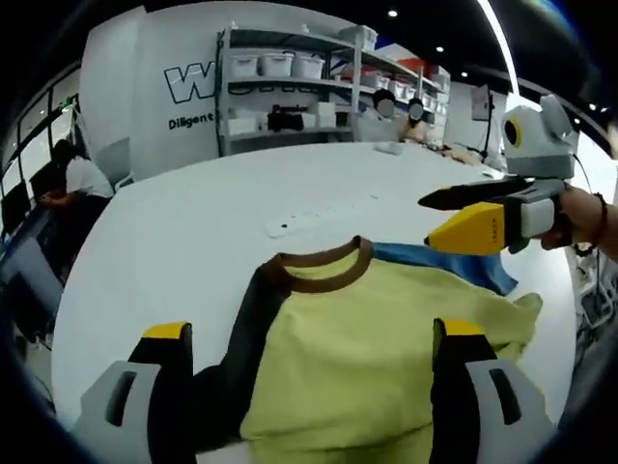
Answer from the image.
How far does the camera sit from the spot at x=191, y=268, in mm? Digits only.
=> 246
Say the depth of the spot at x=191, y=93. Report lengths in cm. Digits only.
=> 155.9
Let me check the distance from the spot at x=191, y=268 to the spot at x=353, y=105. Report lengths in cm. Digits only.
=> 246.6
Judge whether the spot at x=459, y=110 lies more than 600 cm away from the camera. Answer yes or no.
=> no
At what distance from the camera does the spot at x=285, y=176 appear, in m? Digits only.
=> 0.540
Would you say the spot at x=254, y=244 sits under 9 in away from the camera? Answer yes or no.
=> no
